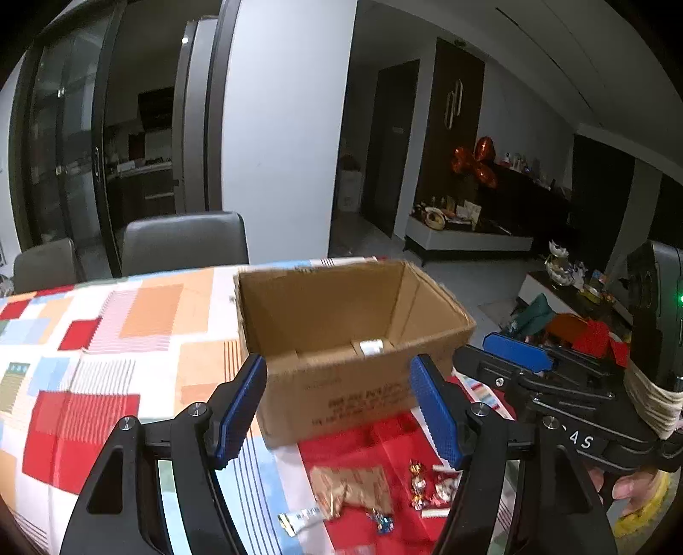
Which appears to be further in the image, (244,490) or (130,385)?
(130,385)

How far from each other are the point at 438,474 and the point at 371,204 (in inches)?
135.16

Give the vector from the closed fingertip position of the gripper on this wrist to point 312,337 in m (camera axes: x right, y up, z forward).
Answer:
(-0.036, -0.034, 0.245)

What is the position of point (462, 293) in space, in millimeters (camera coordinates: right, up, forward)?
(1064, -28, 2070)

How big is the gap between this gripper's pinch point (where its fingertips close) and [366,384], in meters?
0.115

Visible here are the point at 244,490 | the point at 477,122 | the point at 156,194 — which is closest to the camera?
the point at 244,490

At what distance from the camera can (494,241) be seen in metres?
2.544

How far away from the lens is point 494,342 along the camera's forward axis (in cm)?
17.1

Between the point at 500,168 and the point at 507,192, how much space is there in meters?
0.339

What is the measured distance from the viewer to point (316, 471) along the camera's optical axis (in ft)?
0.770

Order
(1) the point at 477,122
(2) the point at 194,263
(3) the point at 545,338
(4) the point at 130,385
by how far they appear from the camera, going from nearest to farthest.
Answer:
1. (4) the point at 130,385
2. (3) the point at 545,338
3. (2) the point at 194,263
4. (1) the point at 477,122

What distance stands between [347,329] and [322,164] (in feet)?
3.690

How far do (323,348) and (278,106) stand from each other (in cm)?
117.8

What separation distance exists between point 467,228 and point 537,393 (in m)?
2.652

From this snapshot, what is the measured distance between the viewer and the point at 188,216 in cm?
60.3

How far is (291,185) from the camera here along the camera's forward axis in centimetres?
126.9

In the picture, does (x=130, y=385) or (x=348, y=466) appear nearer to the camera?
(x=348, y=466)

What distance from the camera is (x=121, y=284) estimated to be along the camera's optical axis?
480 millimetres

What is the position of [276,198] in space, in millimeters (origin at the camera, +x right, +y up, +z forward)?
(-318, 478, 1282)

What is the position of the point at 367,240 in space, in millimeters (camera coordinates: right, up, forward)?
(319, 546, 2817)

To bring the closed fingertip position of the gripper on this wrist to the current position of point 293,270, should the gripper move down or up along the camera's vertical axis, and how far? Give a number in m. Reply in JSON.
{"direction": "up", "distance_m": 0.058}

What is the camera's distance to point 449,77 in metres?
1.712

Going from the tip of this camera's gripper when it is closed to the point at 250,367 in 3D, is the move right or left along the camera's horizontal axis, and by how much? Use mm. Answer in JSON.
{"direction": "left", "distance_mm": 36}

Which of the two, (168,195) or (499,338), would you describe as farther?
(168,195)

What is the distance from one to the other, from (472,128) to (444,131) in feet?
1.337

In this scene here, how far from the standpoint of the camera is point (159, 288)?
490 millimetres

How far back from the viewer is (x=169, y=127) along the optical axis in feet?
7.901
